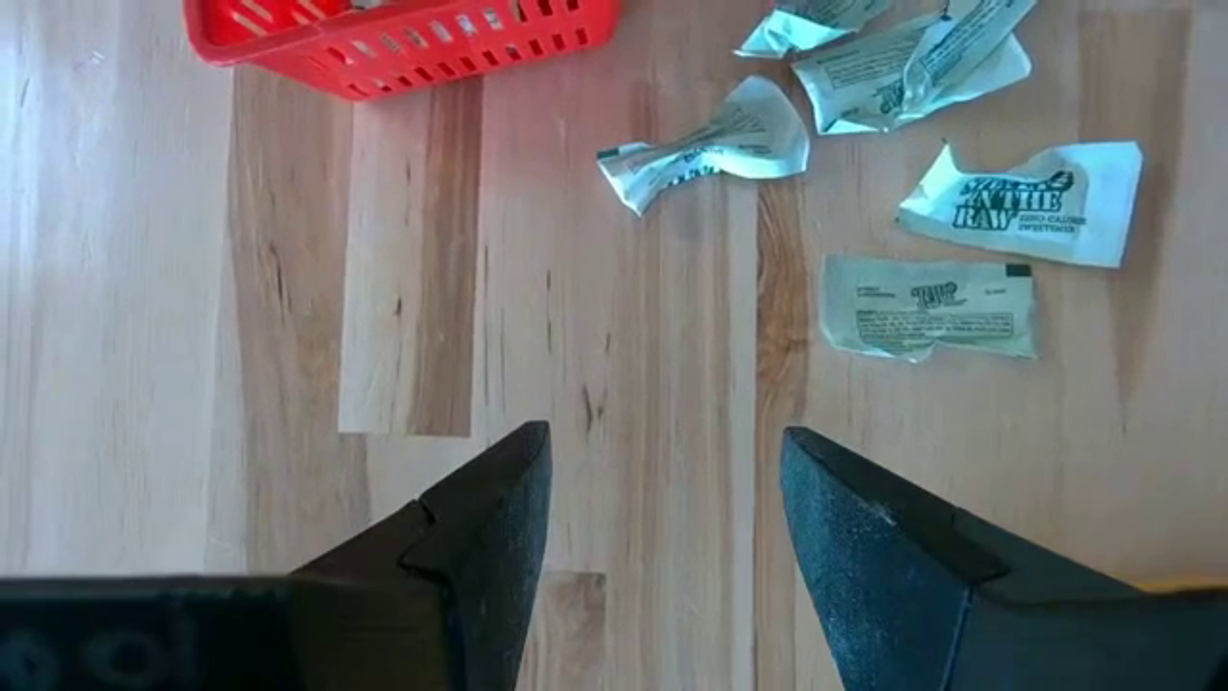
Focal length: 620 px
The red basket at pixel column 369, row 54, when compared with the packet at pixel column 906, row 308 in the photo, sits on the left.
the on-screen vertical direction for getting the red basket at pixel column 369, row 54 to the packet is down
